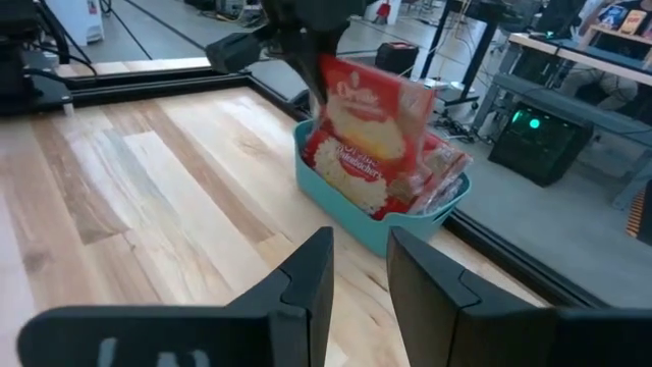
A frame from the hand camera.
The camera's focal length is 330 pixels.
Along the viewing direction, how far away is the surface at 330,69? -> 32.1 cm
the depth at the surface at 580,128? -> 212.3 cm
Quick one: how much further out is the surface at 220,95 than the surface at 16,265? -> 34.7 cm
Give me the direct distance from the surface at 339,244 to the surface at 220,95. -> 41.2 cm
What's the spatial distance between the surface at 493,23 and the surface at 330,69? -> 306.3 cm
